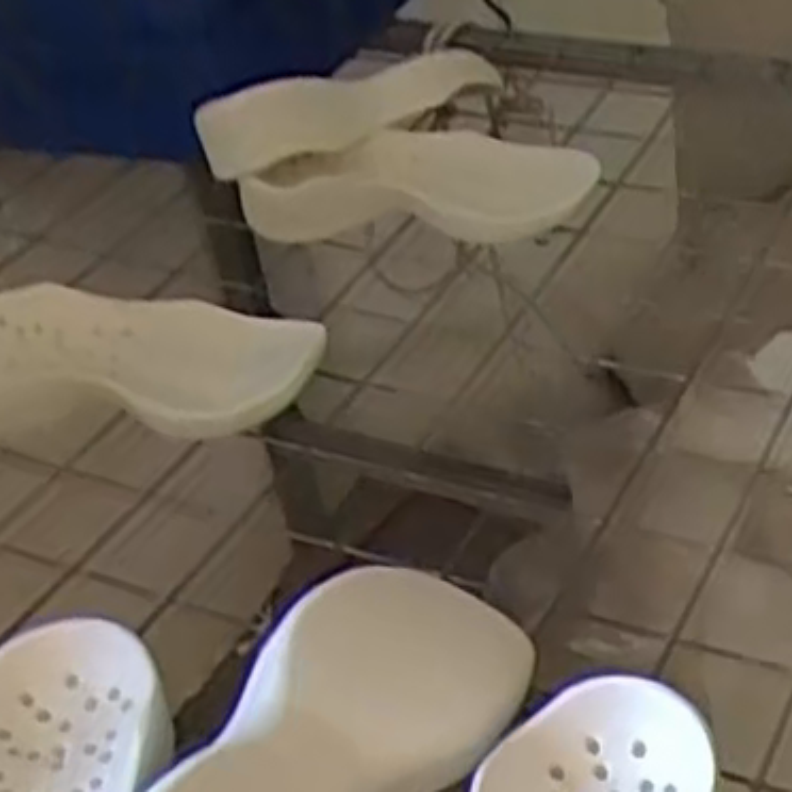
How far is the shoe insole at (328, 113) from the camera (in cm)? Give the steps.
Edge pixels: (201, 146), (492, 64)
True size ≈ 21.4 cm
Size in the image = √((492 - 201)² + (146 - 64)²) = 302 px
Focal length ≈ 1370 px
Distance = focal length · true size / size in the image = 1370 · 21.4 / 302 = 97.1 cm
